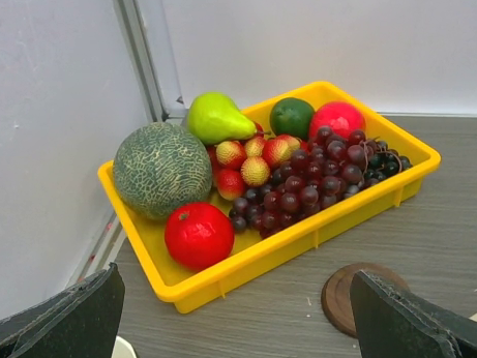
(1) Suppose the round brown coaster located at x=335, y=293 gets flicked horizontally so it leaves the picture as soon as possible. Does it go left or right?
Solution: right
(2) If a curtain were drawn across the photo starting from the right edge, would the round brown coaster located at x=335, y=293 be hidden before the centre is?
Solution: yes
